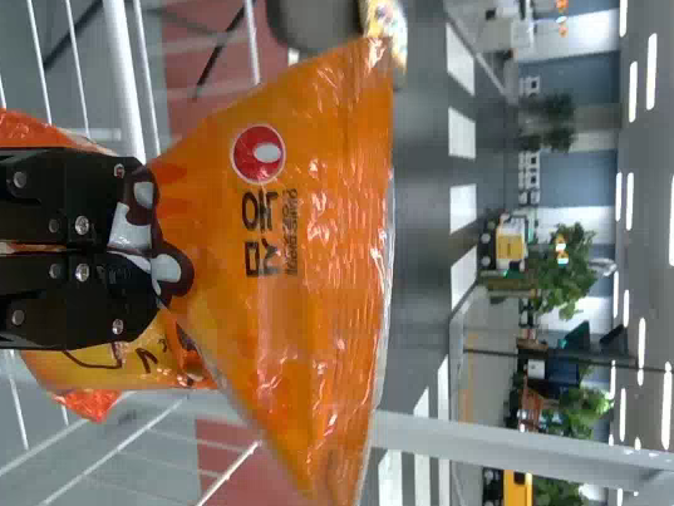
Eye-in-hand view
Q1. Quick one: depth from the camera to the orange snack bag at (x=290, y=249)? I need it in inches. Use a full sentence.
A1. The z-distance from the camera to the orange snack bag at (x=290, y=249) is 5.4 in.

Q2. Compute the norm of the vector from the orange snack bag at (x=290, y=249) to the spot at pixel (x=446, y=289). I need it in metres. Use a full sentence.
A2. As the crow flies, the orange snack bag at (x=290, y=249) to the spot at pixel (x=446, y=289) is 5.469 m.

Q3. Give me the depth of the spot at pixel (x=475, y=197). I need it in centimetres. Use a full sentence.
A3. The depth of the spot at pixel (x=475, y=197) is 666.6 cm.

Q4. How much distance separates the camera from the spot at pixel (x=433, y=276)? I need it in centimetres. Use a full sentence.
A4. The spot at pixel (x=433, y=276) appears at a camera distance of 502.4 cm.

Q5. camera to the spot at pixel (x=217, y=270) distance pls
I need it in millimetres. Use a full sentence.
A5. Measured from the camera, the spot at pixel (x=217, y=270) is 138 mm away.

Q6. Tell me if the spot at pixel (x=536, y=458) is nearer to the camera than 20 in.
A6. yes

